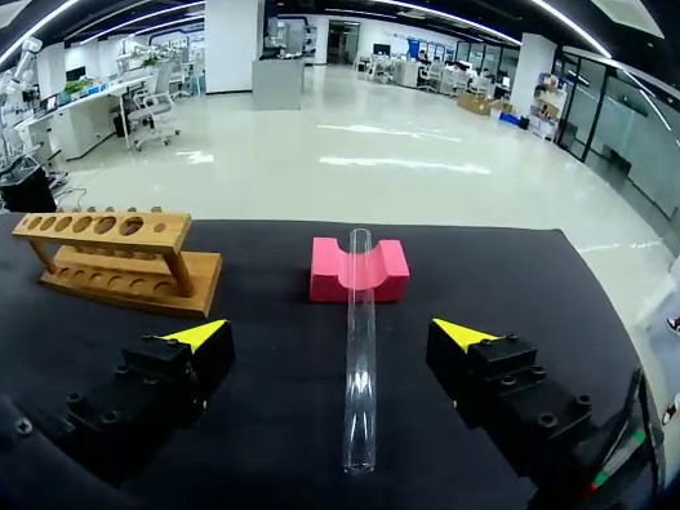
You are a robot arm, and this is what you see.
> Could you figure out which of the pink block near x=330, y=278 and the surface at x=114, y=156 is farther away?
the surface at x=114, y=156
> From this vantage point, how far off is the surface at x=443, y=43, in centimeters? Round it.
469 centimeters
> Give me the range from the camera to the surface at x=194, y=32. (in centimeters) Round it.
352 centimeters
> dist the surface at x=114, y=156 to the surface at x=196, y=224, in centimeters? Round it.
309 centimeters
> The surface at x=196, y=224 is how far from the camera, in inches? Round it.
11 inches
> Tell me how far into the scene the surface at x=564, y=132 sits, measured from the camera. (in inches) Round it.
145 inches
